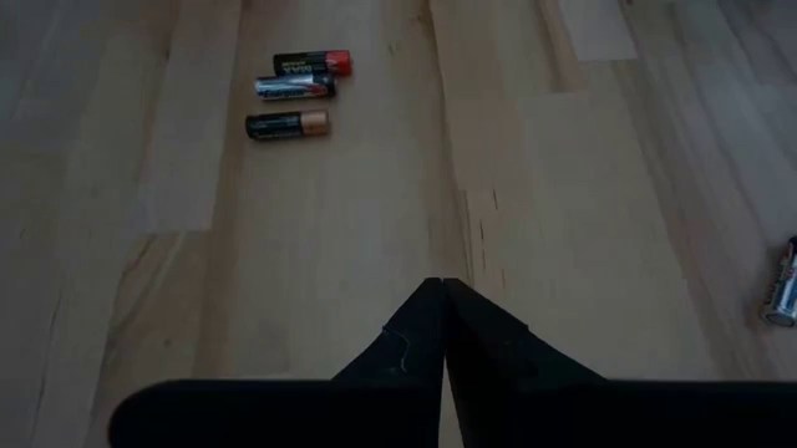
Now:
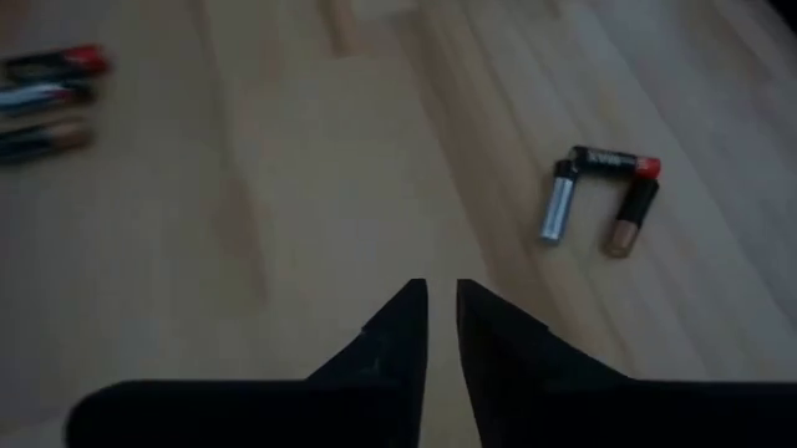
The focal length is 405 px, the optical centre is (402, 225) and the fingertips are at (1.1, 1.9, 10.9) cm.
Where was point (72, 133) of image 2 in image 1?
[320, 123]
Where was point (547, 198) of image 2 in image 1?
[780, 274]
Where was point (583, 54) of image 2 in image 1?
out of view
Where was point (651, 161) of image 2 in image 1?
out of view
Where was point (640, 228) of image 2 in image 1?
out of view
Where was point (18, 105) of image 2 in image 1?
[276, 93]
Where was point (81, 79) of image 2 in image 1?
[329, 77]
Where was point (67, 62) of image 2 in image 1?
[325, 63]
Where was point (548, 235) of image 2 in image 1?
[784, 313]
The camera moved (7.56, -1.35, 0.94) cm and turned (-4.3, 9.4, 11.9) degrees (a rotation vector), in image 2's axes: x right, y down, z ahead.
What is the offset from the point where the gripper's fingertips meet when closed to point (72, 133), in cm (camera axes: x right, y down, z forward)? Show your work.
Same point in image 1: (320, 123)
Lens distortion: small
Corrected for the turn = (320, 123) rotated by (4.3, -9.4, -11.9) degrees = (221, 112)
Disparity in x = 221 - 72 = 149 px
Pixels from centre = 221 - 402 = -181 px
Depth = (focal length * move right - pixels from centre * move ahead) / disparity = (405 * 7.56 - (-181) * 0.94) / 149 = (3061.8 - (-170.14)) / 149 = 3231.94 / 149 = 21.7 cm
Right of the camera ~ -17.9 cm
Down from the camera ~ -5.0 cm
From the fingertips = (right, down, depth) - fingertips = (-17.9, -5.0, 21.7) - (1.1, 1.9, 10.9) = (-19.0, -6.9, 10.8) cm
Between the fingers? no
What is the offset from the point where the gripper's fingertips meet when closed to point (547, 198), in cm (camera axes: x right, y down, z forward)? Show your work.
Same point in image 1: (780, 274)
Lens distortion: small
Corrected for the turn = (780, 274) rotated by (4.3, -9.4, -11.9) degrees = (671, 177)
Disparity in x = 671 - 547 = 124 px
Pixels from centre = 671 - 402 = 269 px
Depth = (focal length * move right - pixels from centre * move ahead) / disparity = (405 * 7.56 - 269 * 0.94) / 124 = (3061.8 - 252.86) / 124 = 2808.94 / 124 = 22.7 cm
Right of the camera = (x - centre x) * depth / focal length = (547 - 402) * 22.7 / 405 = 8.1 cm
Down from the camera = (y - centre y) * depth / focal length = (198 - 225) * 22.7 / 405 = -1.5 cm
From the fingertips = (right, down, depth) - fingertips = (8.1, -1.5, 22.7) - (1.1, 1.9, 10.9) = (7.0, -3.4, 11.8) cm
Between the fingers? no
